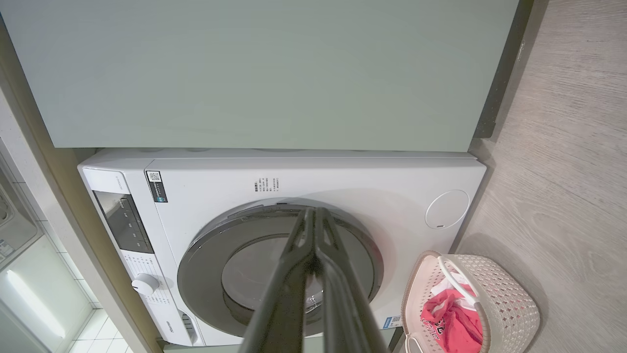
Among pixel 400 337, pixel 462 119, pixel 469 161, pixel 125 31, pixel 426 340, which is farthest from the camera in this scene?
pixel 400 337

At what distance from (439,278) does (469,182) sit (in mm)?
265

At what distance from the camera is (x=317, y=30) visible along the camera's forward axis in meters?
0.370

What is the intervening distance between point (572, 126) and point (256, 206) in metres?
0.582

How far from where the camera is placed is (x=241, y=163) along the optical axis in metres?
0.457

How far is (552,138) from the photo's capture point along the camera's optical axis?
42.2cm

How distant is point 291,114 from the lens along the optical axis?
0.428 metres

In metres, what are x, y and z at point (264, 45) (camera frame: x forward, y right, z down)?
(0.370, -0.078, -0.237)

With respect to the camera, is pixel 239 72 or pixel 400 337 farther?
pixel 400 337

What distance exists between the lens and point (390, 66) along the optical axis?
0.410 m

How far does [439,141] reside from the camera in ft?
1.624

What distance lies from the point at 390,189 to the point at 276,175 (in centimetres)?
24.7

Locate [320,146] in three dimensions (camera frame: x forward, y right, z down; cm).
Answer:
(46.5, 1.2, -9.7)

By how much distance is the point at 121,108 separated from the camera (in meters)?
0.384

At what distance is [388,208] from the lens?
0.547 metres

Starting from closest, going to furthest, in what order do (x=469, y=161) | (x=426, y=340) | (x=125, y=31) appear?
(x=125, y=31)
(x=469, y=161)
(x=426, y=340)

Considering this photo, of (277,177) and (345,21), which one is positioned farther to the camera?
(277,177)

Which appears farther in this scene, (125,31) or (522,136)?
(522,136)

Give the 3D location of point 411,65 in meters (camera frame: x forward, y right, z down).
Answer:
(0.415, 0.169, -0.229)

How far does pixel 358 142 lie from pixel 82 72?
1.544ft

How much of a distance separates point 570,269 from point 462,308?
0.212 metres

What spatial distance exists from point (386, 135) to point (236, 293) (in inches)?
21.18

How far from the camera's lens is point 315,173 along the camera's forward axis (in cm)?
47.7
